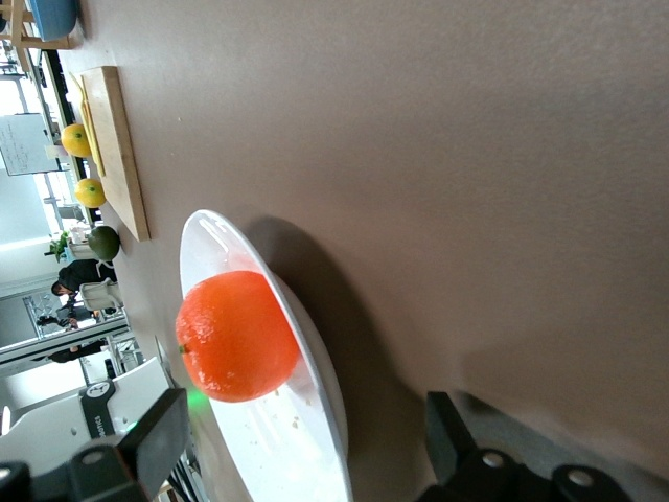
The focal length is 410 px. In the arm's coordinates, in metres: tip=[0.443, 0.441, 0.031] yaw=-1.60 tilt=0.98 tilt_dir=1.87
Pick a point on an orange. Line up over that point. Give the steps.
Orange: at (237, 345)
Going straight down, the gripper lands at: (331, 389)
Gap right in the image ≈ -0.054 m
Gap up in the image ≈ -0.001 m
Image right, in the arm's axes = (cos(yaw), sin(yaw)) = (cos(-1.60), sin(-1.60)) = (-0.029, -1.000)
Image up, in the arm's axes = (-sin(yaw), cos(yaw)) = (1.000, -0.029)
Move = gap right · image right + gap up · image up = -0.054 · (-0.029, -1.000) + (-0.001) · (1.000, -0.029) = (0.001, 0.054) m
Goal = tip + move = (0.443, 0.441) + (0.001, 0.054) = (0.444, 0.495) m
Distance to move = √(0.001² + 0.054²) = 0.054 m
Lined up already (within 0.02 m)? 0.054 ≥ 0.02, so no
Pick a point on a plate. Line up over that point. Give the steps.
Plate: at (286, 436)
Going straight down, the gripper lands at: (331, 389)
Gap right in the image ≈ -0.085 m
Gap up in the image ≈ -0.111 m
Image right, in the arm's axes = (cos(yaw), sin(yaw)) = (cos(-1.60), sin(-1.60)) = (-0.029, -1.000)
Image up, in the arm's axes = (-sin(yaw), cos(yaw)) = (1.000, -0.029)
Move = gap right · image right + gap up · image up = -0.085 · (-0.029, -1.000) + (-0.111) · (1.000, -0.029) = (-0.109, 0.088) m
Goal = tip + move = (0.443, 0.441) + (-0.109, 0.088) = (0.334, 0.529) m
Distance to move = √((-0.109)² + 0.088²) = 0.140 m
Lined up already (within 0.02 m)? 0.140 ≥ 0.02, so no
